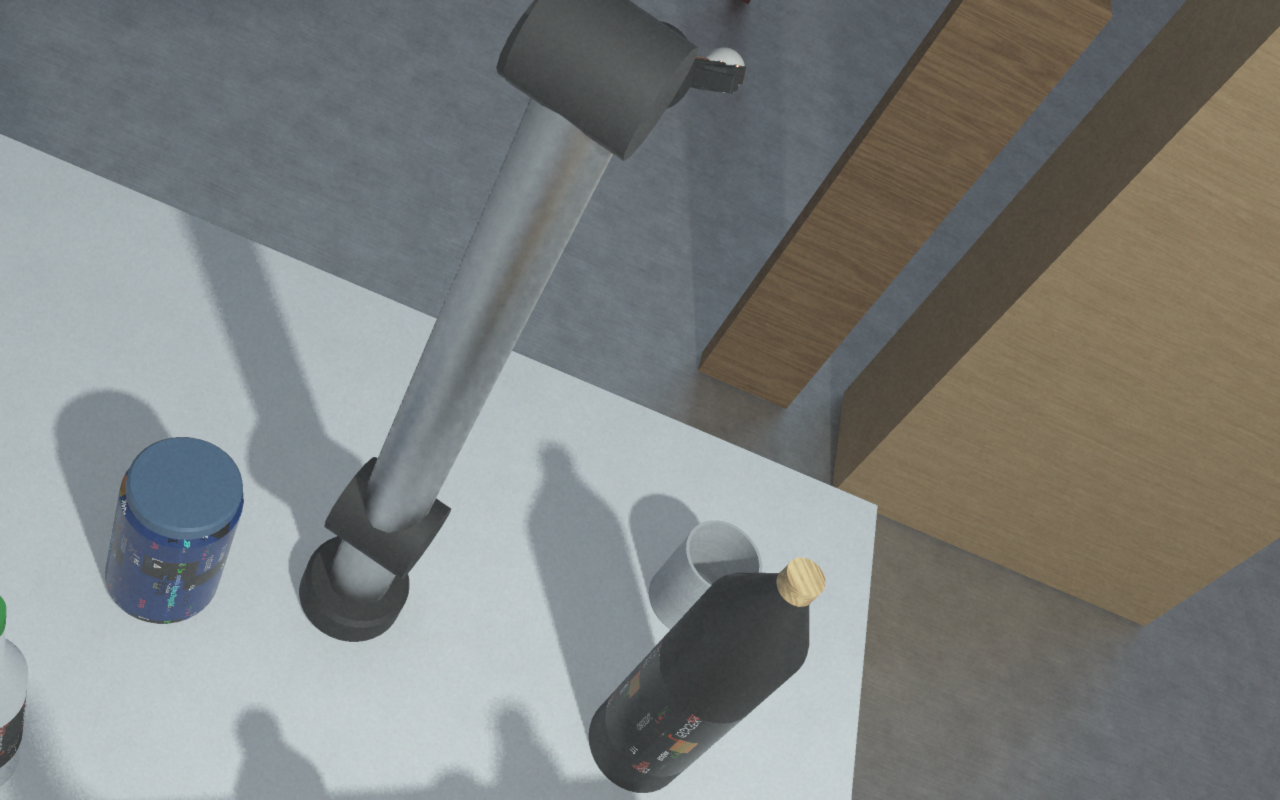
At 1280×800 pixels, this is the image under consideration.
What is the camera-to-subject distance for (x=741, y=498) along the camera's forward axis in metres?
1.352

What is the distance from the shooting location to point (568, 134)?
0.664 metres

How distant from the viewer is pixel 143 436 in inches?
44.66

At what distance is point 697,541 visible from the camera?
123.2cm

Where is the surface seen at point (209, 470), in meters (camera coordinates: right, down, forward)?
(-0.314, 0.051, 0.972)

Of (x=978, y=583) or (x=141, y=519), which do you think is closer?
(x=141, y=519)

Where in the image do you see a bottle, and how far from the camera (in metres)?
[705, 675], 0.969 metres

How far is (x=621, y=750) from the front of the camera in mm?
1087

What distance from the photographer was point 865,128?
206.4 centimetres

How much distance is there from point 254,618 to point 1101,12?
1.390 metres

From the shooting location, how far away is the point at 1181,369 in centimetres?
207.0

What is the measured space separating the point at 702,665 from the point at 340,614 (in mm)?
306

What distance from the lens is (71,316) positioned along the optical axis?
1.173m

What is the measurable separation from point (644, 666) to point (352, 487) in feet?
0.878

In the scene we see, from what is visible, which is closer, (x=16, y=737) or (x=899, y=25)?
(x=16, y=737)

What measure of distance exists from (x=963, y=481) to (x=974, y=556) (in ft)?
0.723

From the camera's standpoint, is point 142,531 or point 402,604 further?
point 402,604

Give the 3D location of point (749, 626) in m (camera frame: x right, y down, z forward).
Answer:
(0.077, 0.159, 0.938)
